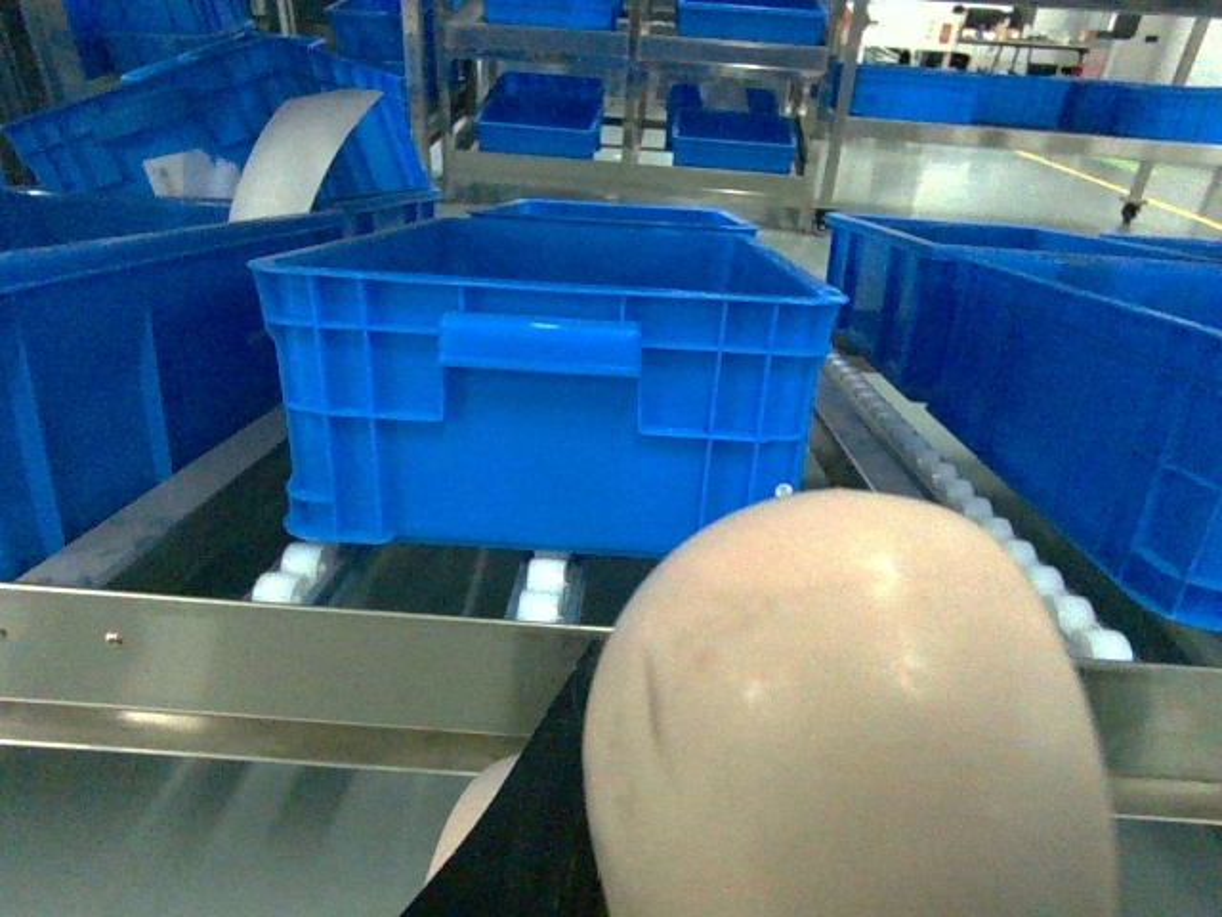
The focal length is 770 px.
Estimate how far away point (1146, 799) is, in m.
0.405
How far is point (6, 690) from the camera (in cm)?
39.3
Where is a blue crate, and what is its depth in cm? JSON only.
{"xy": [506, 383], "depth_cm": 41.7}
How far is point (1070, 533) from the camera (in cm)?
52.9
